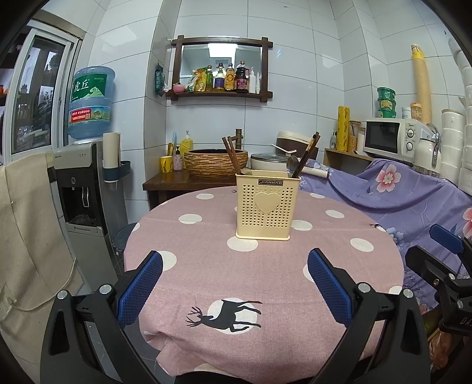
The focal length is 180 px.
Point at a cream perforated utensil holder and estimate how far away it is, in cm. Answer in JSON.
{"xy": [266, 205], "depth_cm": 40.2}
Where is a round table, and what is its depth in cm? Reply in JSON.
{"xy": [206, 266], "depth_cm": 33.5}
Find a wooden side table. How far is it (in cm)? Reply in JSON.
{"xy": [171, 182], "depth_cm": 92.5}
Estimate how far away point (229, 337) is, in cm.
18.9
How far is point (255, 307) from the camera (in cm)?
24.2
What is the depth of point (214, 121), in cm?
125.7
